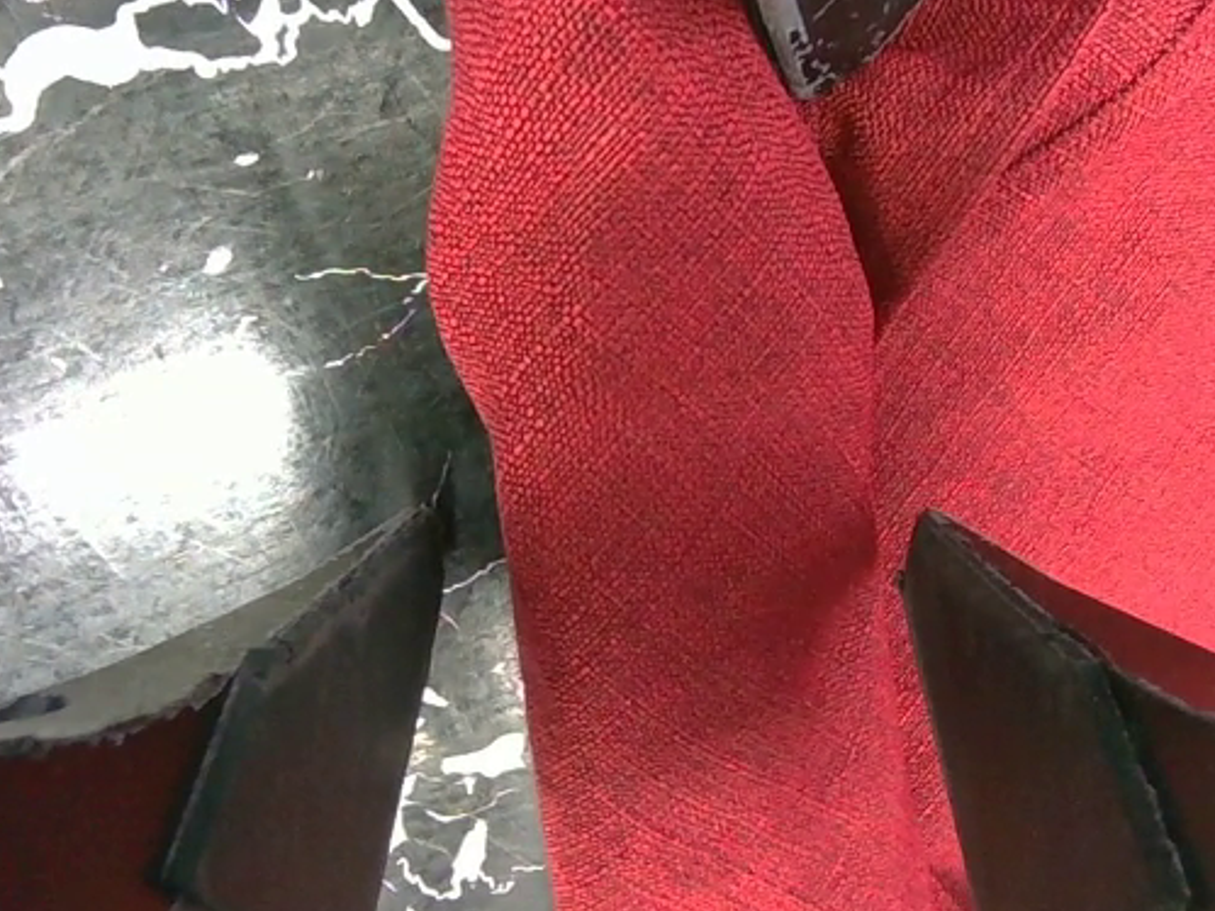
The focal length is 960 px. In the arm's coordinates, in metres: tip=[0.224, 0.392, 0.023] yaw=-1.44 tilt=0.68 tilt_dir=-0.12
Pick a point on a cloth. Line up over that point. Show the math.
Cloth: at (1089, 283)
Spot straight below the gripper: (668, 529)
Gap right in the picture ≈ 0.075 m
Gap up in the picture ≈ 0.036 m
Picture right, in the arm's axes = (cos(yaw), sin(yaw)) = (cos(-1.44), sin(-1.44)) = (0.130, -0.991)
Picture up, in the arm's axes = (-sin(yaw), cos(yaw)) = (0.991, 0.130)
Move = gap right × picture right + gap up × picture up = 0.075 × (0.130, -0.991) + 0.036 × (0.991, 0.130) = (0.045, -0.070) m
New position = tip + move = (0.224, 0.392) + (0.045, -0.070) = (0.269, 0.322) m
Length of the move = √(0.045² + (-0.070)²) = 0.083 m
Lined up already (within 0.02 m)? 0.083 ≥ 0.02, so no
